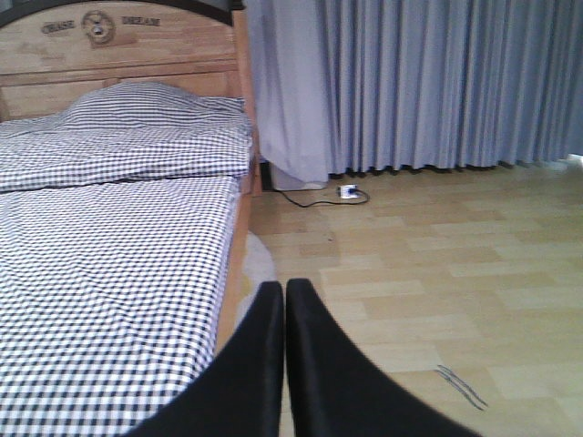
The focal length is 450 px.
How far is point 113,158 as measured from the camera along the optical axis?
4.843ft

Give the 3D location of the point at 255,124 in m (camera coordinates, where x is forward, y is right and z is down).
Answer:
(2.113, -0.126, -0.352)

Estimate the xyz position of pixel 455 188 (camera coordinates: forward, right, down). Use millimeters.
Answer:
(2439, 929, -62)

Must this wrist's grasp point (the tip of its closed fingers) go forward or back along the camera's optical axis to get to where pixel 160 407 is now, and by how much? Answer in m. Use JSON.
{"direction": "forward", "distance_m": 0.555}

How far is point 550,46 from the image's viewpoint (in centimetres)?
239.8

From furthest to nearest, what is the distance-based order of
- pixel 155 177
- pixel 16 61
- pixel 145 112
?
pixel 16 61 → pixel 145 112 → pixel 155 177

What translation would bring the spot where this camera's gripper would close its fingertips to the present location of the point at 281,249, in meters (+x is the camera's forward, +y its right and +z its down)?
(1.812, -0.006, 0.186)

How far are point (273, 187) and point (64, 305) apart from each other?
1.686m

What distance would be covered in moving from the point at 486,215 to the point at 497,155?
1.619 ft

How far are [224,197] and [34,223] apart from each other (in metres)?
0.553

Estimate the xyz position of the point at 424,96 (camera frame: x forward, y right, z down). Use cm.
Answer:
(248.1, 77.7, -56.5)

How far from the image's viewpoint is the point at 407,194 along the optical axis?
7.895ft

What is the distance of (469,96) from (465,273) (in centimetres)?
119.2

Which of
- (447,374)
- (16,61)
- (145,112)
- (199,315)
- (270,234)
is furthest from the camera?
(16,61)

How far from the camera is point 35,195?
1549 millimetres

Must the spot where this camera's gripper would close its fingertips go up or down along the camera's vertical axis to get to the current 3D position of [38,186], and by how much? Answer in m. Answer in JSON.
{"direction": "up", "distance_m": 0.077}

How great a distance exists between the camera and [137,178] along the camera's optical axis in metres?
1.486

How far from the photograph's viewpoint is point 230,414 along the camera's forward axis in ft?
0.235

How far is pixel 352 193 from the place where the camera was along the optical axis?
2.394m

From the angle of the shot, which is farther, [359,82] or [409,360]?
[359,82]

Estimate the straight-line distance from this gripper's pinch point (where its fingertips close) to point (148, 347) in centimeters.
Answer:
70.3

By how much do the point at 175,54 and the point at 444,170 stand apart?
166.1cm

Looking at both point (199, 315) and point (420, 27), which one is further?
point (420, 27)

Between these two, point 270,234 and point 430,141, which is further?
point 430,141

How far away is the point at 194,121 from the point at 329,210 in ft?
2.793

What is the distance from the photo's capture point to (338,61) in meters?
2.412

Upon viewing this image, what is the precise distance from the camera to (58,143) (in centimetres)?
182.8
